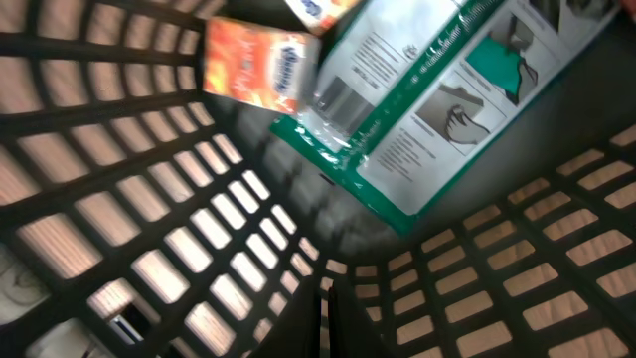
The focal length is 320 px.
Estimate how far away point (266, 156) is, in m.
0.277
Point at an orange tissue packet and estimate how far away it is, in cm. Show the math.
Location: (261, 58)
Edges: (205, 56), (313, 77)
Apparent span = sqrt((313 - 205)**2 + (77 - 56)**2) = 110 px
Actual span ~ 8.3 cm
Depth = focal length * actual span / apparent span = 320 * 8.3 / 110 = 24.1 cm
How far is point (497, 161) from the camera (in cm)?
24.2
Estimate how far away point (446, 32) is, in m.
0.219
